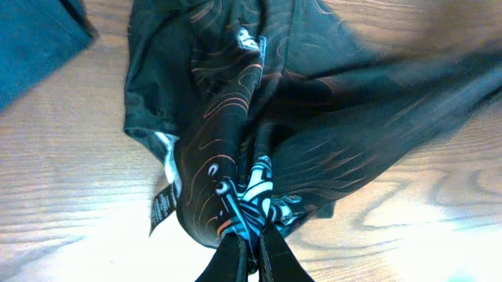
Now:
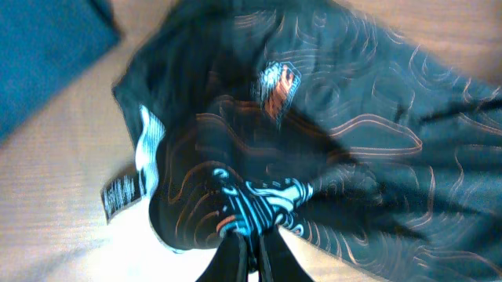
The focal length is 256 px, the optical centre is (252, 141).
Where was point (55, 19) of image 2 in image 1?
[26, 16]
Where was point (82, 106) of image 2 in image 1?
[54, 103]
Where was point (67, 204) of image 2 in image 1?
[36, 201]
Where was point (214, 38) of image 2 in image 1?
[187, 40]
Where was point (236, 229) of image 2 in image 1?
on the gripper
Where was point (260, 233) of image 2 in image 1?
on the gripper
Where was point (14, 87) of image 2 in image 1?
out of view
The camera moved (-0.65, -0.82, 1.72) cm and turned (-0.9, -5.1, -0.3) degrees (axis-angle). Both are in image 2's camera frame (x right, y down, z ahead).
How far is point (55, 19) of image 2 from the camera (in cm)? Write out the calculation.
In image 1: (26, 16)
Lens distortion: small
Without the rotation = (26, 16) rotated by (0.9, 5.1, 0.3) degrees = (63, 19)
Shift in x = 63 − 55 = 8 px, too small to triangulate
Depth by eye ≈ 19.8 cm
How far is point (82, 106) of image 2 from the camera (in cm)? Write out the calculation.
In image 1: (54, 103)
Lens distortion: small
Without the rotation = (54, 103) rotated by (0.9, 5.1, 0.3) degrees = (88, 100)
Shift in x = 88 − 82 = 6 px, too small to triangulate
Depth by eye ≈ 24.0 cm
